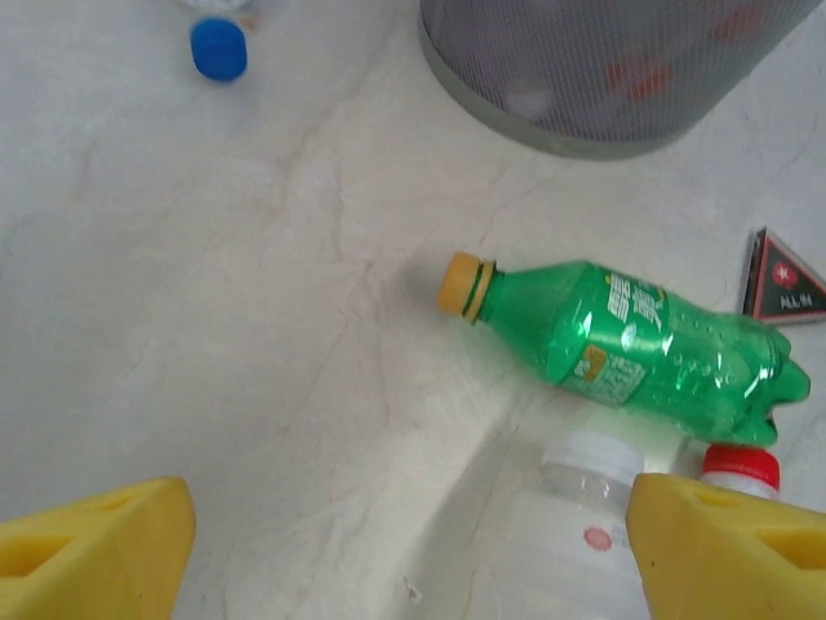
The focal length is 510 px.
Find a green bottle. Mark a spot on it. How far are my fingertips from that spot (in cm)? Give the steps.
Where the fingertips would meet: pixel (409, 503), depth ≈ 9.3 cm
Green bottle: pixel (600, 332), depth ≈ 20.9 cm
Forward = object depth − fingertip depth = 20.9 − 9.3 = 11.6 cm
Right of the fingertips ≈ 8.0 cm
Down from the fingertips ≈ -2.7 cm
Total distance = √(forward² + right² + down²) = √(11.6² + 8.0² + (-2.7)²) = 14.3 cm
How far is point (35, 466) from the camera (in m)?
0.222
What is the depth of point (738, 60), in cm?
25.2
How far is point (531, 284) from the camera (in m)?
0.227
